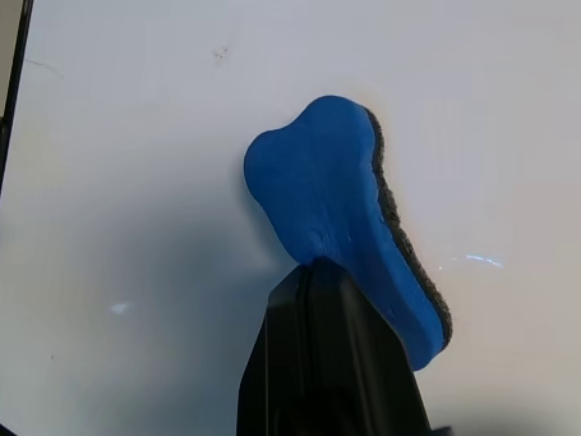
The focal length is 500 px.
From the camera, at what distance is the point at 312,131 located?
0.443 ft

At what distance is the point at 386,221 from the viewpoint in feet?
0.43

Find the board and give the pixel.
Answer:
[539,90]

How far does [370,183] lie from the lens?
5.16 inches

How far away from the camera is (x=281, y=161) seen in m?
0.14

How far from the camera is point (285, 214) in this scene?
0.14 metres

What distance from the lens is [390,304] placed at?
12.7 cm

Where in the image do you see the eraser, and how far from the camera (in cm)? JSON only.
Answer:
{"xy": [322, 211], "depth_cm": 13.2}
